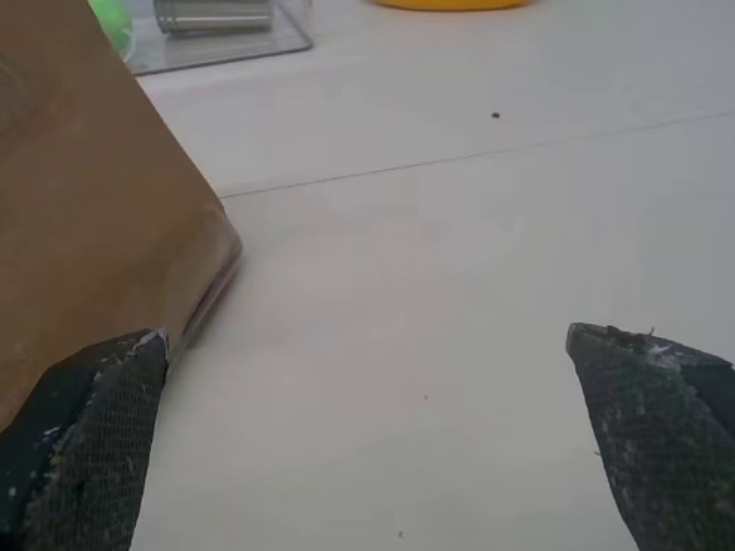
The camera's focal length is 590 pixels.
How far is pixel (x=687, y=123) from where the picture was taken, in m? 0.349 meters
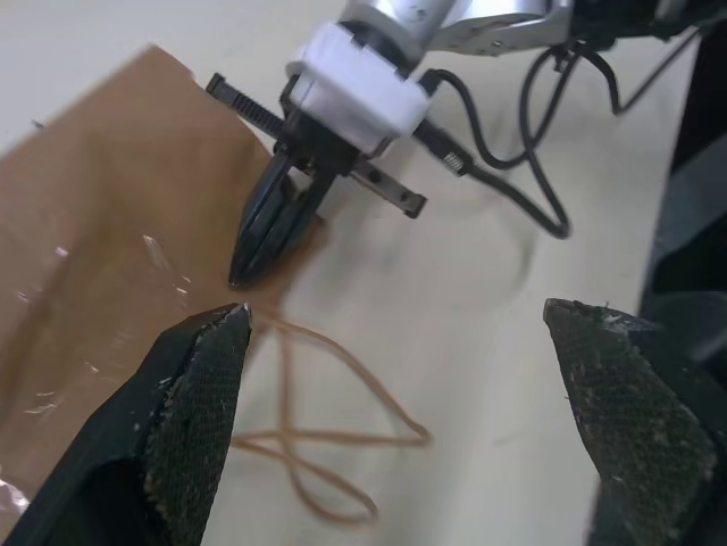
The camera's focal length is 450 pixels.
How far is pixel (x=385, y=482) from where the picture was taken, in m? 0.210 meters
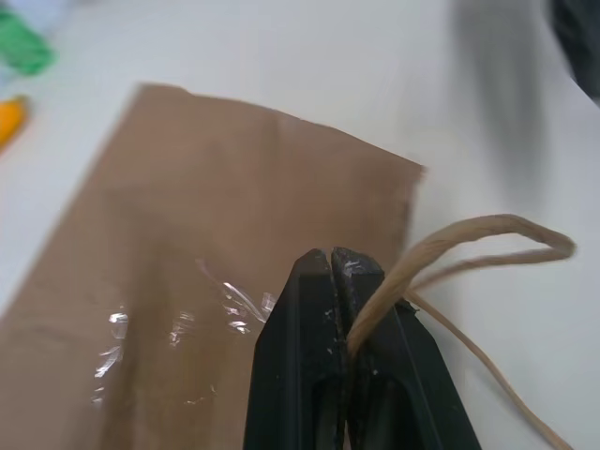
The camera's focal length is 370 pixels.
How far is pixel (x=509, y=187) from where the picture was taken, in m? 0.201 meters
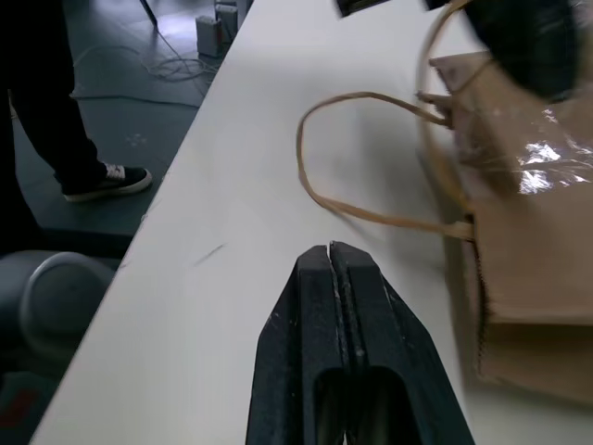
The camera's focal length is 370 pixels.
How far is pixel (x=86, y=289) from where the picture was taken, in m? 0.317 meters
